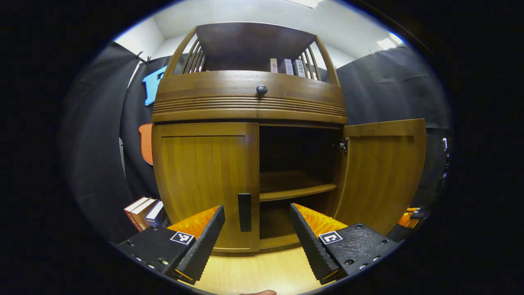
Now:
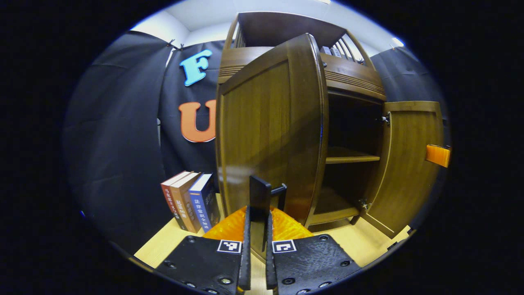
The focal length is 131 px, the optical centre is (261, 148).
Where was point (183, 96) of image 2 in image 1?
[143, 117]
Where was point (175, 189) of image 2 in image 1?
[135, 215]
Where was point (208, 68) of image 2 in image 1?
hidden
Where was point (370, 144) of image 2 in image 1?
[327, 170]
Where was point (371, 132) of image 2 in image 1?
[328, 158]
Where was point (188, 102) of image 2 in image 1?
[147, 124]
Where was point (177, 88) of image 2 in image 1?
[137, 107]
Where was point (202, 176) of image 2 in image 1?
[157, 204]
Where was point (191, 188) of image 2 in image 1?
[147, 215]
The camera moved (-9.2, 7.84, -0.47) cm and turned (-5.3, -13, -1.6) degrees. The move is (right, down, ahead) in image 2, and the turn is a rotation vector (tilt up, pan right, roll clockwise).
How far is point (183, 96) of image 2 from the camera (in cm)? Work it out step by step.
Match in image 1: (143, 117)
Lens distortion: too large to triangulate
Depth: about 67.2 cm
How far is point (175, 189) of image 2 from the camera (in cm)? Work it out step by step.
Match in image 1: (135, 215)
Lens distortion: too large to triangulate
Depth: about 32.4 cm
